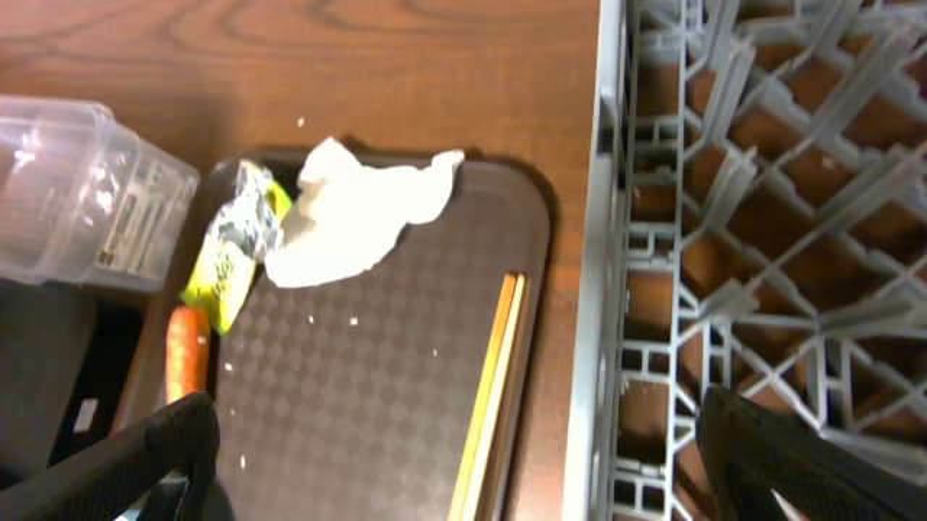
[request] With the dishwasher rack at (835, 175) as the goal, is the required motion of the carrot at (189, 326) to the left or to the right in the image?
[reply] Right
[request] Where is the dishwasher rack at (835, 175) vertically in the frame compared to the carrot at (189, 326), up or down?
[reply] Up
